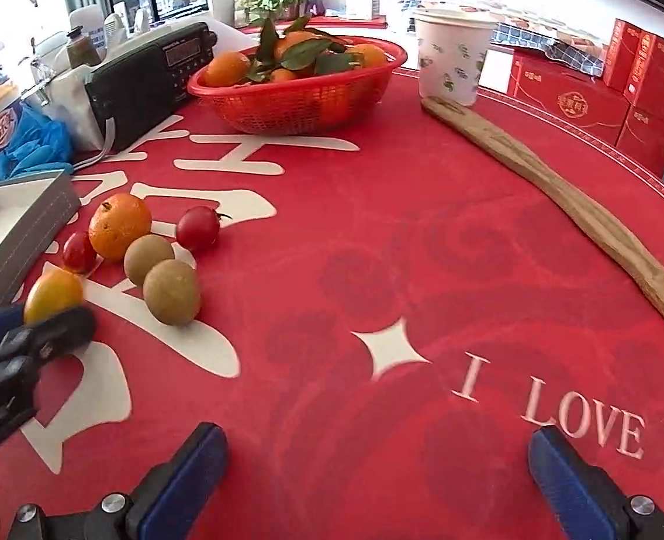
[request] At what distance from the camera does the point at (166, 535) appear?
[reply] 0.062 metres
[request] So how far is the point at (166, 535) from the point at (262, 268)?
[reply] 0.118 metres
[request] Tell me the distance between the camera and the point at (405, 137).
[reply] 0.237 metres
